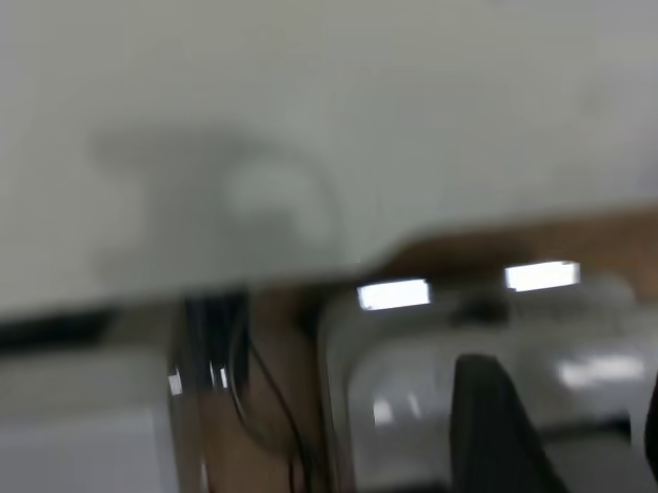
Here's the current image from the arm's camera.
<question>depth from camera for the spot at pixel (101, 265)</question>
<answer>43.7 centimeters</answer>
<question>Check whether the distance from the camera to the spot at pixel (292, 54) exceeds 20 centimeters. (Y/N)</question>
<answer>Y</answer>
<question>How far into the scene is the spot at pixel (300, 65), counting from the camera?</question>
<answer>44.1 centimeters</answer>
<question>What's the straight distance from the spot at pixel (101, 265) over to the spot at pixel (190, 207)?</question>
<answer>7.0 centimeters</answer>
